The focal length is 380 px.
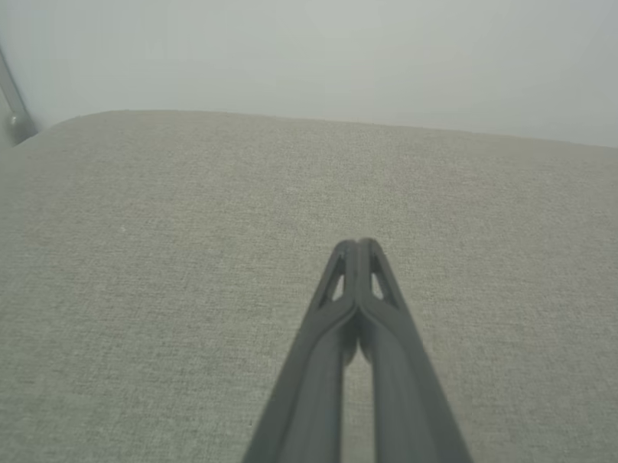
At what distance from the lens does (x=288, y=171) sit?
355 mm

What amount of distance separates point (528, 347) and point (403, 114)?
1.754 feet

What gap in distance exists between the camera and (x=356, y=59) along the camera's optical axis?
0.613 metres

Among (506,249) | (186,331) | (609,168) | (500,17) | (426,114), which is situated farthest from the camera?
(426,114)

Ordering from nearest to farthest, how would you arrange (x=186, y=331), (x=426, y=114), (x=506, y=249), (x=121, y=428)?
(x=121, y=428) → (x=186, y=331) → (x=506, y=249) → (x=426, y=114)

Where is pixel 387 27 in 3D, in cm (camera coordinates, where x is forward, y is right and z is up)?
(57.3, 12.1, 32.2)

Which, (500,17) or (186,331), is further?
(500,17)

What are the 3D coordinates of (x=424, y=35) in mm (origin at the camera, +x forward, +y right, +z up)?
(567, 180, 312)

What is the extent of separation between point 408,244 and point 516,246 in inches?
3.28

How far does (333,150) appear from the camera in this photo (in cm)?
40.1

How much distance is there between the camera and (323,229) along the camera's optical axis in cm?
28.4

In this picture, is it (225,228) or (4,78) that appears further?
(4,78)

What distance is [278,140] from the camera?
0.420 m

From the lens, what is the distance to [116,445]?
0.179 meters

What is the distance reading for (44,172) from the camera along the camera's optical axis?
371mm

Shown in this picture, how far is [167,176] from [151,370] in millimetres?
196

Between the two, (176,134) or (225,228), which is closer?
(225,228)

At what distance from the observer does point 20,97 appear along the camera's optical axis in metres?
0.783

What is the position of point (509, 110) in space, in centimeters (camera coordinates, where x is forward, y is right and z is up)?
(61.2, 34.8, 21.5)

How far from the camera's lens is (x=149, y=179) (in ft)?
1.148

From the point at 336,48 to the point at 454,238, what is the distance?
46.0 cm

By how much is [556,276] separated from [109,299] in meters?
0.286

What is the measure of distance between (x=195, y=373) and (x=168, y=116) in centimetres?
38.1
